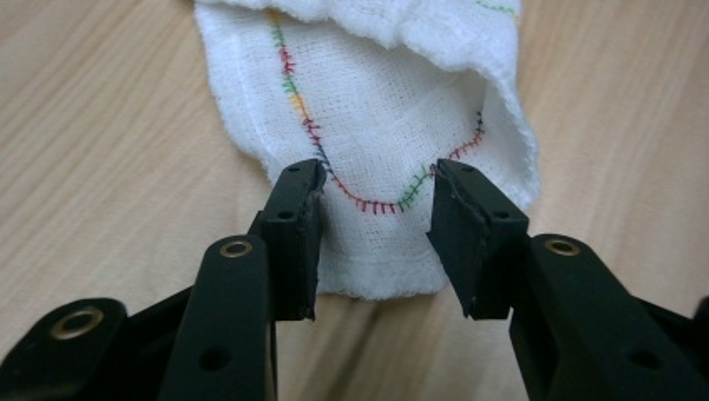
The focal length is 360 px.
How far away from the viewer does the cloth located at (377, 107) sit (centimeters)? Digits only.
11.2
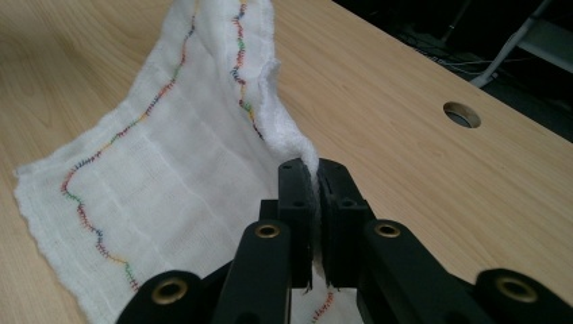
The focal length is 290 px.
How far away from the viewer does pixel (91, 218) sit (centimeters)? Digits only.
21.4
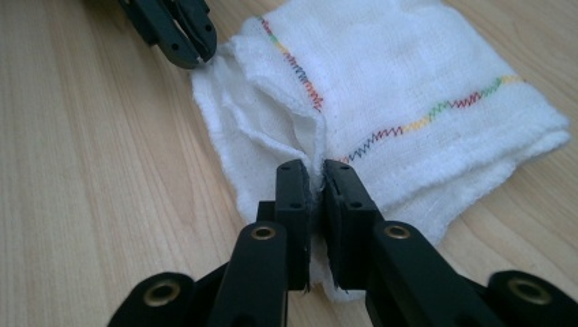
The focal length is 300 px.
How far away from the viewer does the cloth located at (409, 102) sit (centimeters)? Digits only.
11.4
